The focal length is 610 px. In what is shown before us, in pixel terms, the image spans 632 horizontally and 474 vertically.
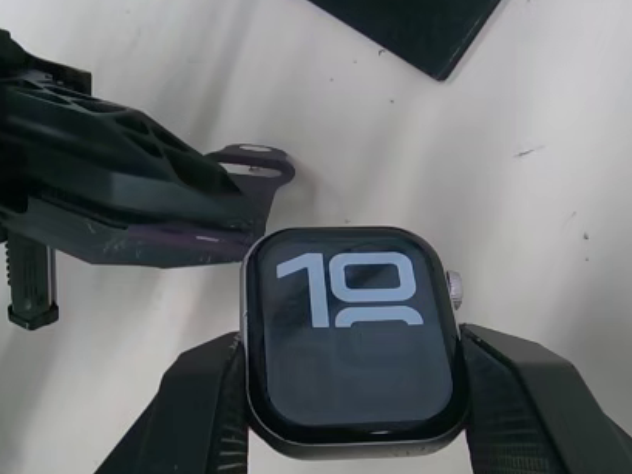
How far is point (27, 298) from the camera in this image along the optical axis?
196 mm

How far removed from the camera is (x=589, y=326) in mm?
128

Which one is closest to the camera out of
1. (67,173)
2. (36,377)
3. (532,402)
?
(532,402)

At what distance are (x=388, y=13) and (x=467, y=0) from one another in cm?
2.5

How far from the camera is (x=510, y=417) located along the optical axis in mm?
77

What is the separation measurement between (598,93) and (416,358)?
85mm

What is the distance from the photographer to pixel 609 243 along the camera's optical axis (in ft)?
0.43

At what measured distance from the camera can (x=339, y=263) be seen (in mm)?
99

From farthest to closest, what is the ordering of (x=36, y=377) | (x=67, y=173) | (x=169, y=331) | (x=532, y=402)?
(x=36, y=377), (x=169, y=331), (x=67, y=173), (x=532, y=402)

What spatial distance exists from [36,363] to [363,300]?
24.1cm

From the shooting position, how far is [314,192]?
0.622 feet

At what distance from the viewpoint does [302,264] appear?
99 mm

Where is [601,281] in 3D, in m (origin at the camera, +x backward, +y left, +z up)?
(-0.129, -0.060, -0.010)

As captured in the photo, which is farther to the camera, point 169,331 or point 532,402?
point 169,331

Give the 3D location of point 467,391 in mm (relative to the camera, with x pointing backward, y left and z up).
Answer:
(-91, -23, -24)

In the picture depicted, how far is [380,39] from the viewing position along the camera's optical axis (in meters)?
0.18

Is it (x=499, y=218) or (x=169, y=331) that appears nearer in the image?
(x=499, y=218)

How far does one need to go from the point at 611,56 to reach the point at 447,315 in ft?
0.27

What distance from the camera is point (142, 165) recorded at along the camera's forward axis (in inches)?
4.47

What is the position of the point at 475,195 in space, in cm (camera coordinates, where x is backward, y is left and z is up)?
(-15.4, -4.0, 1.0)

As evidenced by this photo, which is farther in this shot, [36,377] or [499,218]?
[36,377]

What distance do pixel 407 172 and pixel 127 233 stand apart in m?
0.08

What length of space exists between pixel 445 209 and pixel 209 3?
14.9 centimetres
